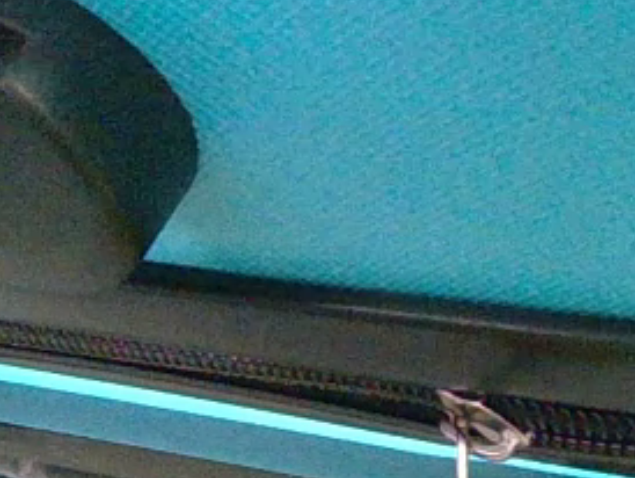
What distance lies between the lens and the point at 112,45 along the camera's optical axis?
0.241 feet

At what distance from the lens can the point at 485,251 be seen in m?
0.083

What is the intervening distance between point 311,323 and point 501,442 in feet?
0.081

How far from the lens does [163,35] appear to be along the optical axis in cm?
7.2

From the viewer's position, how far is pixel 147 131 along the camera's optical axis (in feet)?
0.253

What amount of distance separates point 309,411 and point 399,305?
2.4cm

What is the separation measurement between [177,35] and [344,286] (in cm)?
3.3

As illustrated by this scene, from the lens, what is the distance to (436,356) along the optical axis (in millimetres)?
92

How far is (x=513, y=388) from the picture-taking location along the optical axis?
0.093m

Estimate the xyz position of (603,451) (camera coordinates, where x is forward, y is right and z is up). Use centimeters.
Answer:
(9.4, 3.0, -2.3)

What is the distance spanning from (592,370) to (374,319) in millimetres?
22

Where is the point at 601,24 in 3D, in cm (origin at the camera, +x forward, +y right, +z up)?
(5.9, 1.9, 1.4)

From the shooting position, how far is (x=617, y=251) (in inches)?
3.05

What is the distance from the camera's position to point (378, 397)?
10.2 cm

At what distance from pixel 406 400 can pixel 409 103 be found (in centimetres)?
4.1

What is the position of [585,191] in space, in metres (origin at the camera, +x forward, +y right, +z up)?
(0.072, 0.022, 0.004)

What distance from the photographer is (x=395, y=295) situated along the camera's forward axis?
9.1 cm

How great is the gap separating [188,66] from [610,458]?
0.059m
